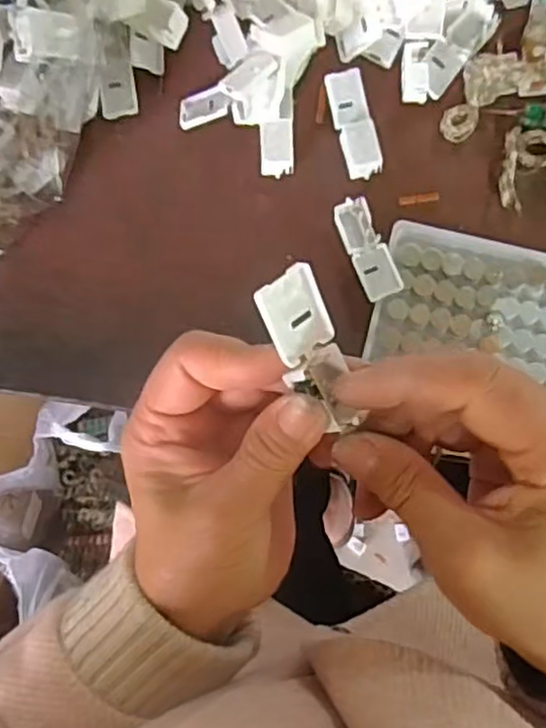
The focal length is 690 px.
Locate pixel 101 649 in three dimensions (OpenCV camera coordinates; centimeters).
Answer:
(-7.0, 11.7, 26.6)

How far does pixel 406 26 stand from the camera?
0.396 meters

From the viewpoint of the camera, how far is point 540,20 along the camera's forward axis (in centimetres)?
40.4

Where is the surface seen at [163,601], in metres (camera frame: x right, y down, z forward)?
(-0.043, 0.093, 0.256)

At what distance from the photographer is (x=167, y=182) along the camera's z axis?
15.93 inches

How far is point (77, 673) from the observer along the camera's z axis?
26.8 centimetres

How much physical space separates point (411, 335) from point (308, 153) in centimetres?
11.7

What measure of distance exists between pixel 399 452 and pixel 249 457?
51 mm

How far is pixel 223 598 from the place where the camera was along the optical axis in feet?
0.831

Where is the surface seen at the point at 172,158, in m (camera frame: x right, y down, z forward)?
(-0.055, -0.108, 0.406)

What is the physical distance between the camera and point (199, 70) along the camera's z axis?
40.9 centimetres

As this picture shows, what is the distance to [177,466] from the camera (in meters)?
0.250

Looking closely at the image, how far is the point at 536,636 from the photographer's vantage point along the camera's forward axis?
8.47 inches

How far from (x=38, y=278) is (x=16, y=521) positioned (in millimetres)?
554

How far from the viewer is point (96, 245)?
15.65 inches

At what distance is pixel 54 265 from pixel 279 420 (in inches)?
8.74
